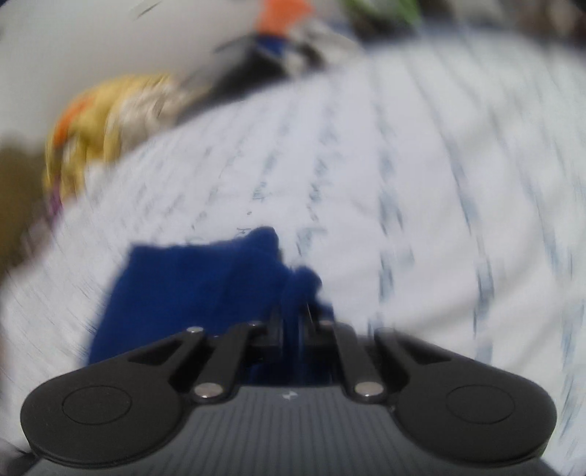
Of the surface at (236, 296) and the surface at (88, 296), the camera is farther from the surface at (88, 296).
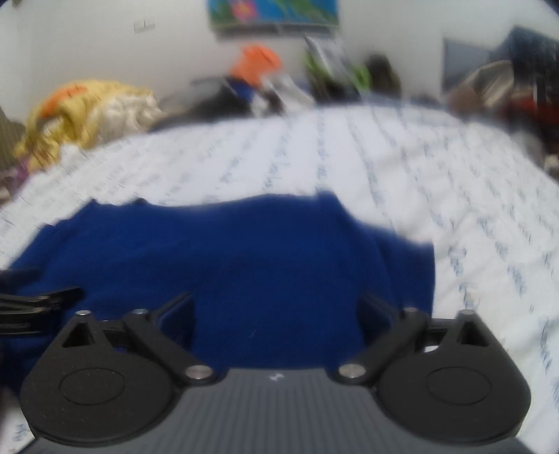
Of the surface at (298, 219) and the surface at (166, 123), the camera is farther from the surface at (166, 123).
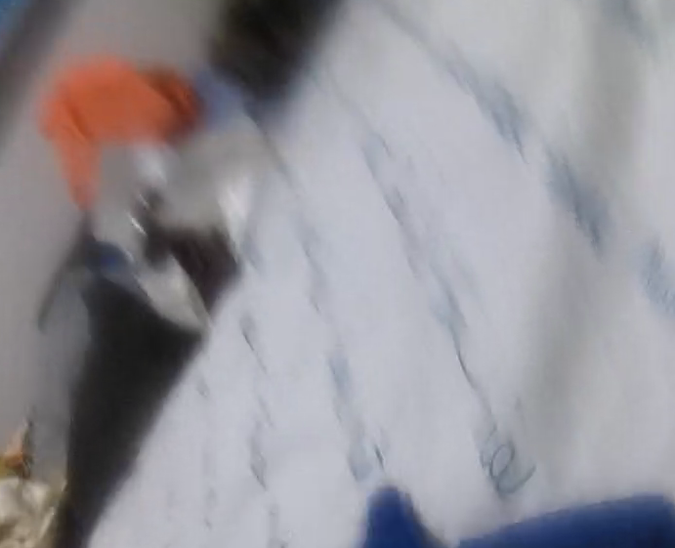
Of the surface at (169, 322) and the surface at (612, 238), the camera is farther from the surface at (169, 322).
